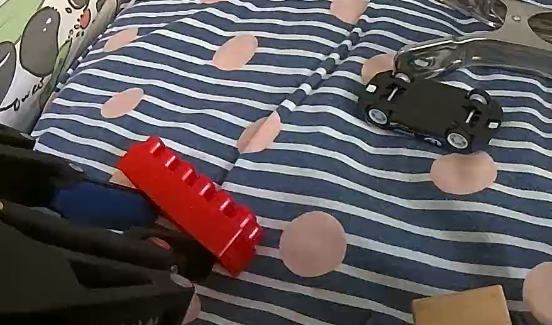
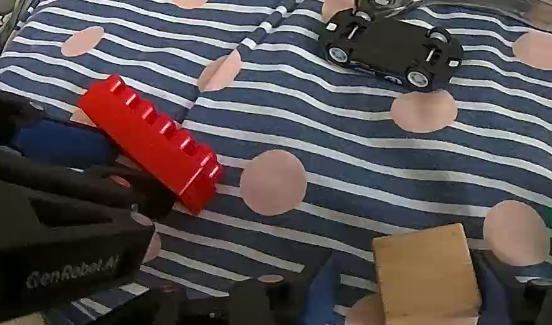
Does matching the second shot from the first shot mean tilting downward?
Yes.
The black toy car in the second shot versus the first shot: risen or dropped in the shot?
Risen.
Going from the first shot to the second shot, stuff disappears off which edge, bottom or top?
Top.
